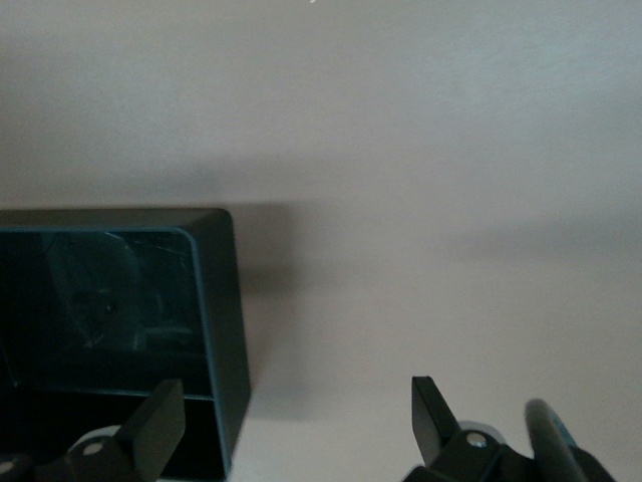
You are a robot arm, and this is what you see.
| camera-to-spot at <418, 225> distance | 35.2 cm |
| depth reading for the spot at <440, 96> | 31.6 cm |
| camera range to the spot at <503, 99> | 31.1 cm |
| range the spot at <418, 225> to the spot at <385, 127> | 9.2 cm |
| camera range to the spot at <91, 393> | 41.7 cm |
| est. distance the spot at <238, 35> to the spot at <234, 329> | 25.6 cm |
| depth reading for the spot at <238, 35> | 32.2 cm |
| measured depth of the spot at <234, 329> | 35.8 cm |
